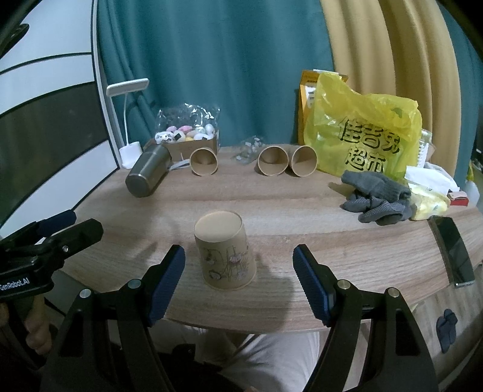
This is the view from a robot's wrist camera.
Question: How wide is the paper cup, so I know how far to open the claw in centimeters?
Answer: About 5.5 centimeters

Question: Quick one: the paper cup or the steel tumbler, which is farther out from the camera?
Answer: The steel tumbler

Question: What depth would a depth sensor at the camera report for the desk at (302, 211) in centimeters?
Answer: About 31.7 centimeters

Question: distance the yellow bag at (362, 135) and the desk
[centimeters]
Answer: About 24.2 centimeters

